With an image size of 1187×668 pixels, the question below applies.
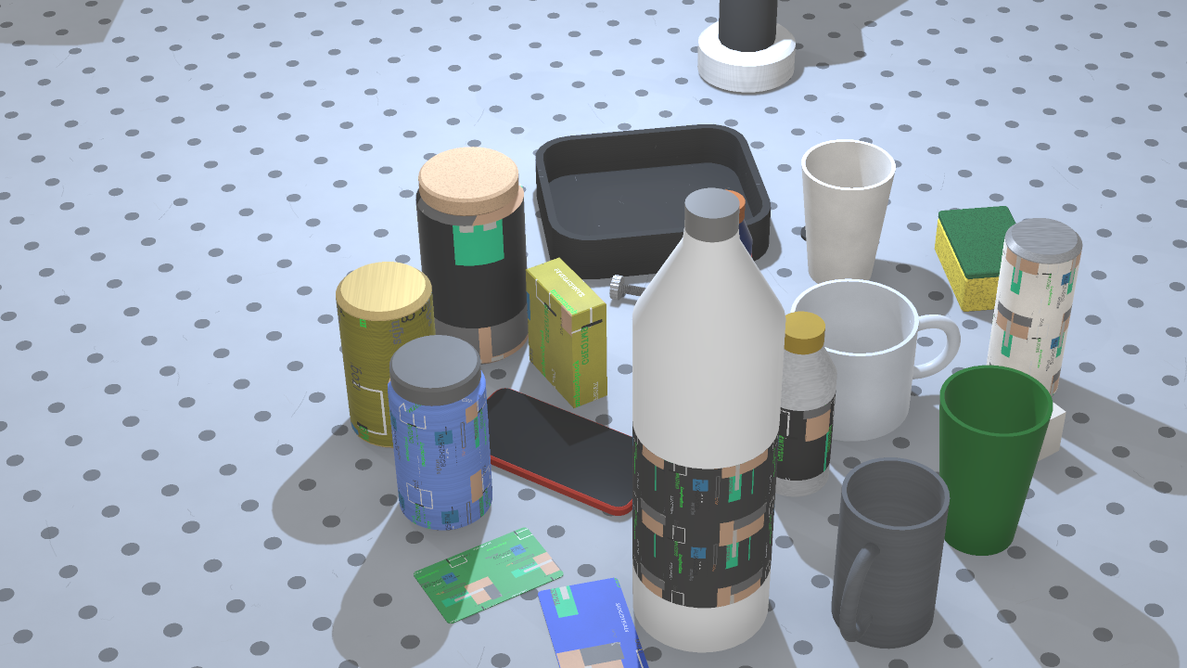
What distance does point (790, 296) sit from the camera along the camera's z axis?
1.497 metres

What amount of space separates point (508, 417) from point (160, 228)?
0.393 metres

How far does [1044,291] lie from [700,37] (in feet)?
1.789

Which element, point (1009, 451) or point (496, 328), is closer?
point (1009, 451)

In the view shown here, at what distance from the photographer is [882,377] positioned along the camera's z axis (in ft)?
4.355

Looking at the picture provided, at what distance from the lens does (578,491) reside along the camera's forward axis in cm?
131.0

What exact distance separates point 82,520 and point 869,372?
550 millimetres

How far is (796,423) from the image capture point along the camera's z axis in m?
1.274

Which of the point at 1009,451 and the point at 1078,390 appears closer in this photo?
the point at 1009,451

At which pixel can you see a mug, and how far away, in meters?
[888,557], 1.154 meters

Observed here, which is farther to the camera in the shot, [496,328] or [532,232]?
[532,232]

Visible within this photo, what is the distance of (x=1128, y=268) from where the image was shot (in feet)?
4.987

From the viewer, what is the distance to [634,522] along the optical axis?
1179mm

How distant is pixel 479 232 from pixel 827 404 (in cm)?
27.7

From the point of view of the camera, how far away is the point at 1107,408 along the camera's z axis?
138.4 centimetres

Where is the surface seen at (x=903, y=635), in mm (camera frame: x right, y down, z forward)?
(195, 189, 1197)

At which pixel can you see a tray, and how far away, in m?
[639, 194], 1.608 m

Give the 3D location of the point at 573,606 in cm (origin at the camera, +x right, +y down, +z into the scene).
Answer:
(-1.3, 17.6, 123.4)

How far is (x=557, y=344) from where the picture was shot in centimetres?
137.8
